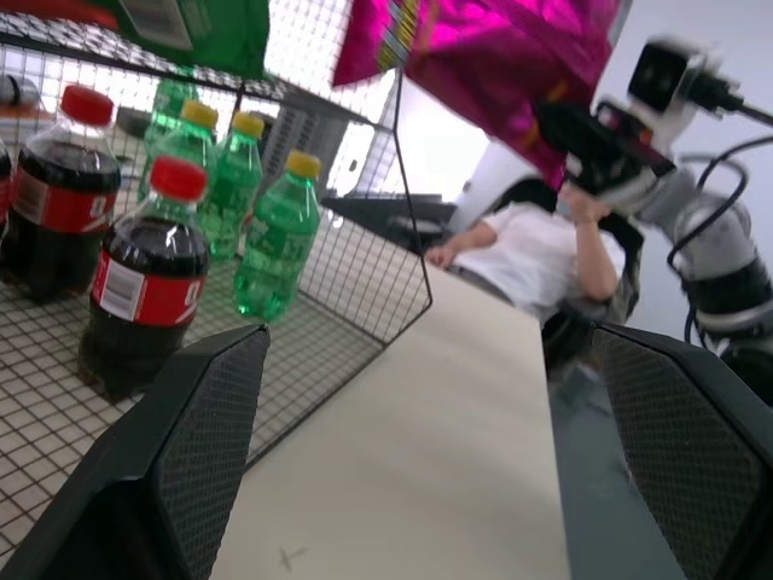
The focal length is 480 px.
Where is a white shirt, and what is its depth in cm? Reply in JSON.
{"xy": [529, 262], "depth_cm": 138.7}
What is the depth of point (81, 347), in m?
0.280
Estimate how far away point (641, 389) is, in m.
0.084
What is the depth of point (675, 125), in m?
0.366
